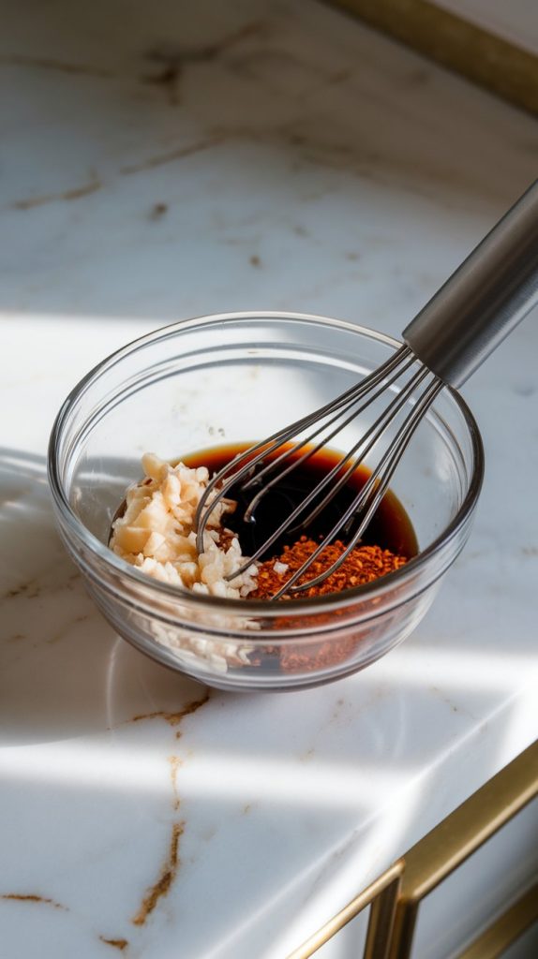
In this picture, how far from the camera is the whisk wire loop at (x=279, y=441)? I need it in inches.
around 23.8 inches
In this picture, how far from the camera is the bowl rim? I need it in inches.
around 20.4 inches
I'd like to know the distance between the red pepper flake pile at (x=336, y=581) and the bowl rim at (x=258, y=605). I need it in inches.
around 2.9 inches
What depth does the camera see pixel (x=306, y=352) at? I need it in inches.
around 26.3 inches
Can you measure the whisk wire loop at (x=279, y=441) to the dark soy sauce at (x=294, y=493)? I need it in inches.
around 1.1 inches
Depth to the dark soy sauce, please. I need it in inches.
around 24.5 inches
